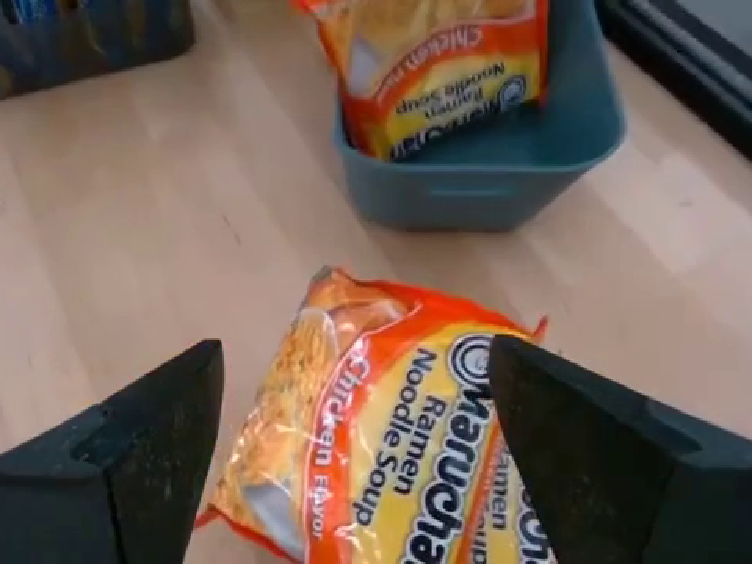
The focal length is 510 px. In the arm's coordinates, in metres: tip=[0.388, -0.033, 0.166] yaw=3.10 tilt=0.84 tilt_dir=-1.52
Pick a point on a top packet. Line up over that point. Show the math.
Top packet: pixel (415, 415)
Spot straight below the gripper: (358, 448)
Offset right in the image ≈ 0.022 m
Offset up in the image ≈ 0.010 m
Image right, in the arm's axes = (cos(yaw), sin(yaw)) = (cos(3.10), sin(3.10)) = (-0.999, 0.042)
Image up, in the arm's axes = (-sin(yaw), cos(yaw)) = (-0.042, -0.999)
Move = offset right × image right + offset up × image up = 0.022 × (-0.999, 0.042) + 0.010 × (-0.042, -0.999) = (-0.022, -0.009) m
New position = tip + move = (0.388, -0.033) + (-0.022, -0.009) = (0.366, -0.042) m
Length of the move = √((-0.022)² + (-0.009)²) = 0.024 m
Lined up before the move (within 0.02 m)? 0.024 ≥ 0.02, so no
